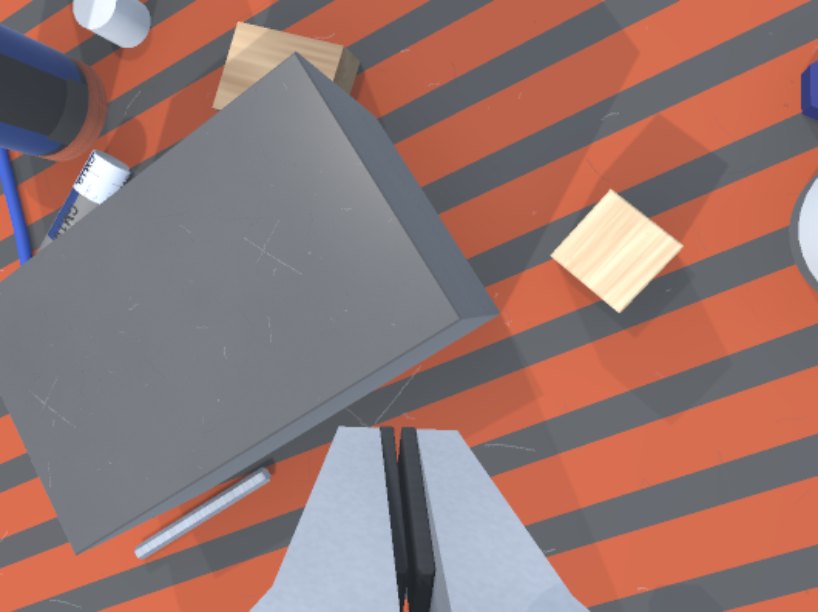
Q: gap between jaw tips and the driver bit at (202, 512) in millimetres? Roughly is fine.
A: 288 mm
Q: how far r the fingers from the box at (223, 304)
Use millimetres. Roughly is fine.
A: 168 mm
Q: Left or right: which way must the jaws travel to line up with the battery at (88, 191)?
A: Left
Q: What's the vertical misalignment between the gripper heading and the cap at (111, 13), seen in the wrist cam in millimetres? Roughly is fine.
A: Up: 4 mm
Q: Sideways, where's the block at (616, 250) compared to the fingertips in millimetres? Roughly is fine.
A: Right: 96 mm
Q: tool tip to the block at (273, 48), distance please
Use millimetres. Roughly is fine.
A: 272 mm
